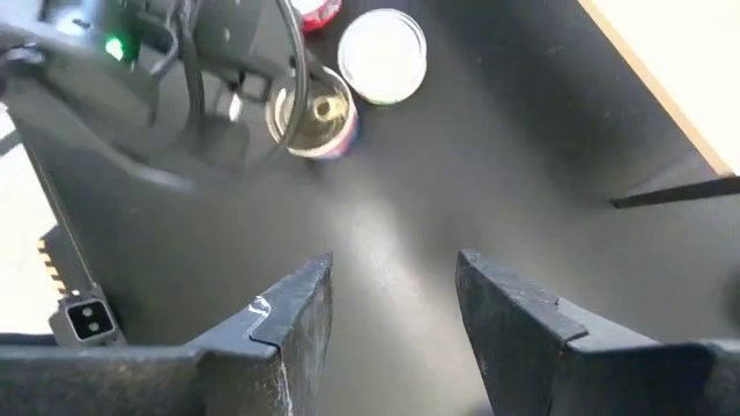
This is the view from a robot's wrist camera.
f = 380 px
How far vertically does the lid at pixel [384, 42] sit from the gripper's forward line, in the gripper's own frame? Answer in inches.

up: 3.1

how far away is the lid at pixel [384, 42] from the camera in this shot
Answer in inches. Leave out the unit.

14.3

